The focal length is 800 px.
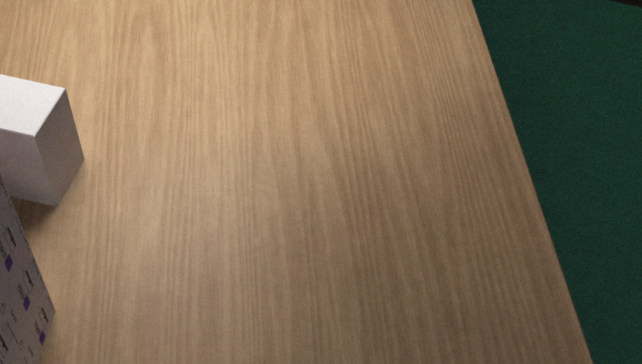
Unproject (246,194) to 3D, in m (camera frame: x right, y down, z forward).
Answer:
(-0.066, 0.011, 0.715)

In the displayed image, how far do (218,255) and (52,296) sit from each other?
0.443ft

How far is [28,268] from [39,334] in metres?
0.065

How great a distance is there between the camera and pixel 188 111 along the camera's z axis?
776 millimetres

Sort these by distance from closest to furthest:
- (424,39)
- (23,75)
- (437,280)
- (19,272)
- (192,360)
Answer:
(19,272)
(192,360)
(437,280)
(23,75)
(424,39)

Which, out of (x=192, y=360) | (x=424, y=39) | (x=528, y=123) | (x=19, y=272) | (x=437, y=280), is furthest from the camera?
(x=528, y=123)

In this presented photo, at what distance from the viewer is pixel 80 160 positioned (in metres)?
0.720

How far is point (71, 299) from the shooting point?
63.9 cm

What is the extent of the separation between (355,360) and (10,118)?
13.01 inches

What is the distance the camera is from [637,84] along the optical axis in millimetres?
1747

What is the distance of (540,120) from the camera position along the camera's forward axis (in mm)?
1663

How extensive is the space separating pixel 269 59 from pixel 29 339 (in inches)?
14.87

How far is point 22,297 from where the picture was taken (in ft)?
1.834

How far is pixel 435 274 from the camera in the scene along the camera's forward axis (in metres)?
0.671

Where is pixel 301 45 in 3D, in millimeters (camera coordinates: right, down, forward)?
(-20, -143, 844)

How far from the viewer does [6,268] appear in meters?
0.526

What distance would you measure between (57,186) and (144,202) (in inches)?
2.91

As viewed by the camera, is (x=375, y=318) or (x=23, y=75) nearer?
(x=375, y=318)

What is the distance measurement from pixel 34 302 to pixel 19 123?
14.4 centimetres

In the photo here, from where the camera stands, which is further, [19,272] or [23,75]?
[23,75]

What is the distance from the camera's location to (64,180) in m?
0.697

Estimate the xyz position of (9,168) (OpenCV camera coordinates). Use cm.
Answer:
(-25.8, -1.1, 66.7)
